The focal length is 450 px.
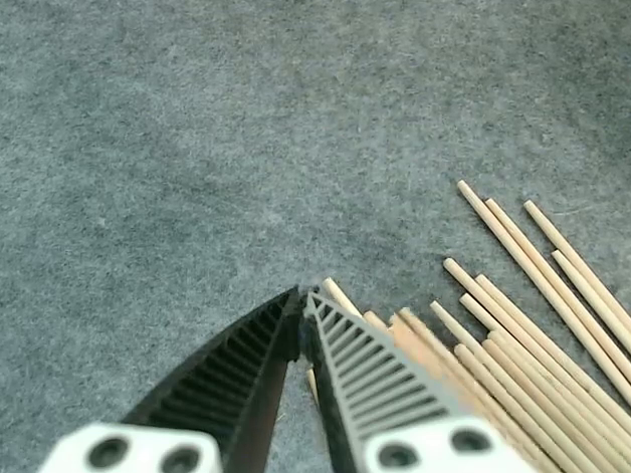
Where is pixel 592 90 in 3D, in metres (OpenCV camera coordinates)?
(0.154, -0.081, 0.254)

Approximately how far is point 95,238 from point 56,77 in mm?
105

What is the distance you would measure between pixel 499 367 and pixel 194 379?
0.518 ft

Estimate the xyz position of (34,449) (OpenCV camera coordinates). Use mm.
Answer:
(-123, 93, 198)

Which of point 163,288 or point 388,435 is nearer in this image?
point 388,435

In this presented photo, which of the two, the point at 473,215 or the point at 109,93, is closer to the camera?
the point at 473,215

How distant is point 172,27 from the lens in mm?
271

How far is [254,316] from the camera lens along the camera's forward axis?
120 millimetres

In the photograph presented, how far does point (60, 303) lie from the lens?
0.22 meters

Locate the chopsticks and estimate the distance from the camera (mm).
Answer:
(493, 336), 210 mm

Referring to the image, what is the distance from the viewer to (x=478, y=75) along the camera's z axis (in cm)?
25.8

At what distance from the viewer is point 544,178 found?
23.8 cm

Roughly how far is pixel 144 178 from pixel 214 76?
72 millimetres

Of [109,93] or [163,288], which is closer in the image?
[163,288]

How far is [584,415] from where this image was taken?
7.86 inches

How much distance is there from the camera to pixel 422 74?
0.847 feet

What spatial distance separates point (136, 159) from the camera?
24.3 centimetres

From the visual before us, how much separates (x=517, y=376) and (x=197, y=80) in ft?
0.74
